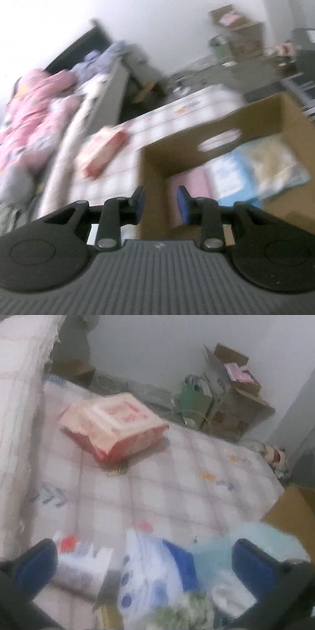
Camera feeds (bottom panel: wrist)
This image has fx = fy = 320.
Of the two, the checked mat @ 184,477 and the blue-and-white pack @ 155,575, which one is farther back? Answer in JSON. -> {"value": "checked mat"}
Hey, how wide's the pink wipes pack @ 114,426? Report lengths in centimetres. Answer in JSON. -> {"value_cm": 13.1}
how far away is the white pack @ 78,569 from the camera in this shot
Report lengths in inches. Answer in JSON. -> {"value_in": 11.0}
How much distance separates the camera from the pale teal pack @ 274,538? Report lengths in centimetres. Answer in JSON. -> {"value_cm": 34.4}
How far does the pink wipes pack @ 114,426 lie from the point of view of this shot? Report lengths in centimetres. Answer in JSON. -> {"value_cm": 48.5}
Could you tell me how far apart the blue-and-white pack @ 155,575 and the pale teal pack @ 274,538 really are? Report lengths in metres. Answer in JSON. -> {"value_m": 0.150}
